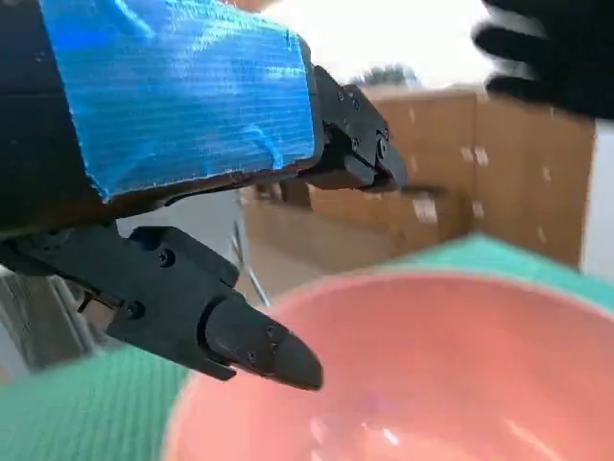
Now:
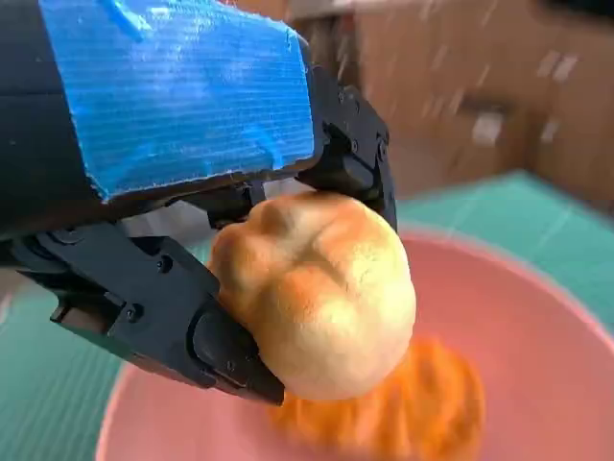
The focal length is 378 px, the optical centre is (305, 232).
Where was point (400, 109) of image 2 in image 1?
[344, 195]
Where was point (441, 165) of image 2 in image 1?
[388, 244]
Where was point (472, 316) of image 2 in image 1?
[498, 344]
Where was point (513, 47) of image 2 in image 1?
[437, 139]
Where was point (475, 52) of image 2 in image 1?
[405, 144]
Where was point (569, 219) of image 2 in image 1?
[536, 265]
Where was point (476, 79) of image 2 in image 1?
[409, 166]
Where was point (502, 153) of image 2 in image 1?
[442, 229]
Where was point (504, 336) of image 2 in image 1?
[535, 357]
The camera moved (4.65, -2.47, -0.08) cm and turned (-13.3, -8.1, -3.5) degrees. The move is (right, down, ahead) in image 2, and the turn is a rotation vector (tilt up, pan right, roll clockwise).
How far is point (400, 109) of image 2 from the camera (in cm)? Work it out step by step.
In image 1: (344, 195)
Lens distortion: small
Corrected for the turn = (344, 195) rotated by (13.3, 8.1, 3.5) degrees = (408, 105)
Disparity in x = 408 - 400 = 8 px, too small to triangulate
Depth ≈ 237.2 cm
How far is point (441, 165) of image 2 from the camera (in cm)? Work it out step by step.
In image 1: (388, 244)
Lens distortion: small
Corrected for the turn = (388, 244) rotated by (13.3, 8.1, 3.5) degrees = (450, 161)
Disparity in x = 450 - 441 = 9 px, too small to triangulate
Depth ≈ 212.8 cm
